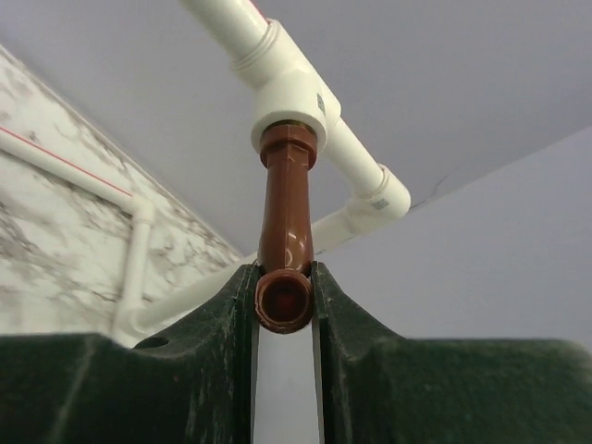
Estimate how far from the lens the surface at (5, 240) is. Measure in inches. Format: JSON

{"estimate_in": 15.6}

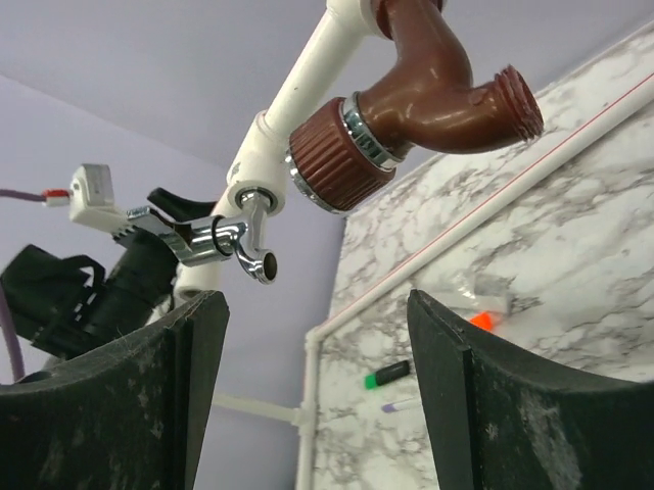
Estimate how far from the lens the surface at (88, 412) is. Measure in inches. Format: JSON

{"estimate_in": 2.6}

